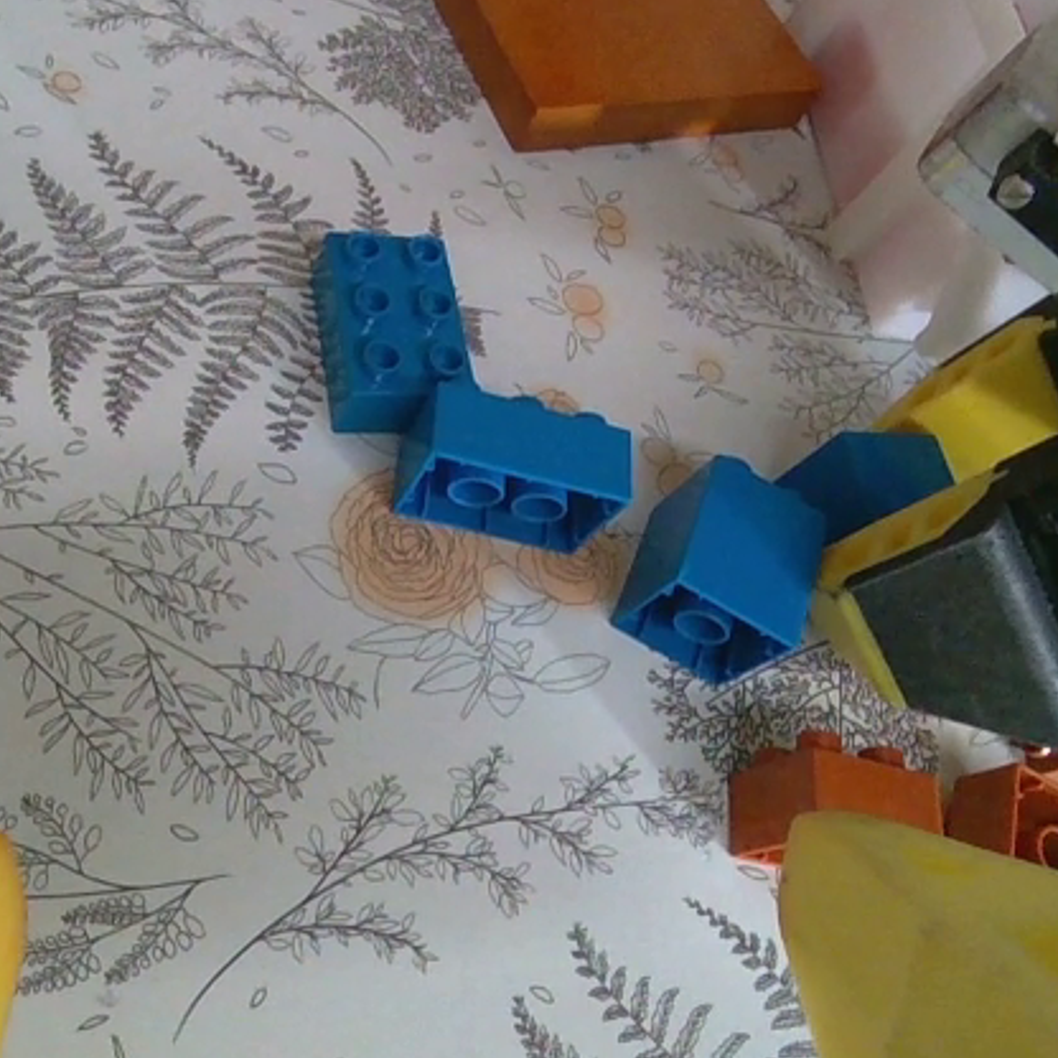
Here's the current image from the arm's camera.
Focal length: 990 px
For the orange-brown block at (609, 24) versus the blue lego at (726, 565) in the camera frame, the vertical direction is up.
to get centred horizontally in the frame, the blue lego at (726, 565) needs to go left.
